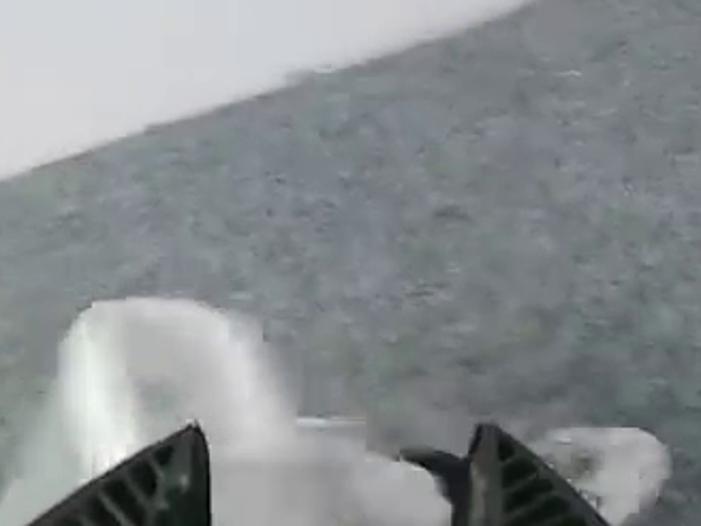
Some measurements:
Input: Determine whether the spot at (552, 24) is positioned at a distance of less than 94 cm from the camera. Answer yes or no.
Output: Yes
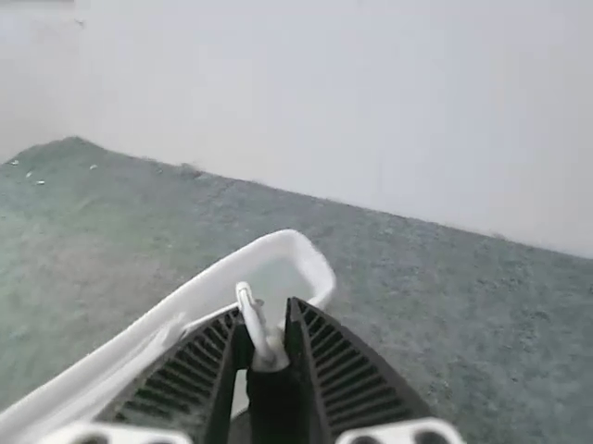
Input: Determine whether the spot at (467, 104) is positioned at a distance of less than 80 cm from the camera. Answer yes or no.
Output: Yes
